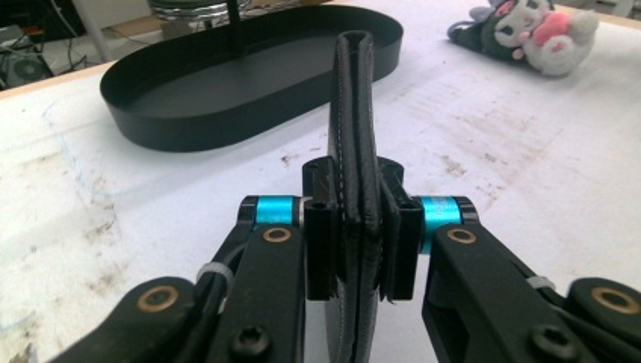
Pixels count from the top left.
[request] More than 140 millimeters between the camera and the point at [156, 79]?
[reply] yep
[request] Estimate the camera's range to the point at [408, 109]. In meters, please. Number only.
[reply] 0.280
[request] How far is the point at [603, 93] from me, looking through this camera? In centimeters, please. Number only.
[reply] 29.7
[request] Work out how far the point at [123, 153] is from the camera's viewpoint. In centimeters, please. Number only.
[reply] 24.3
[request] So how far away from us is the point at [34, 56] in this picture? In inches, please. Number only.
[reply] 48.4
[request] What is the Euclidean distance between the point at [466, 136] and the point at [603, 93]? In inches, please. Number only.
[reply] 6.3
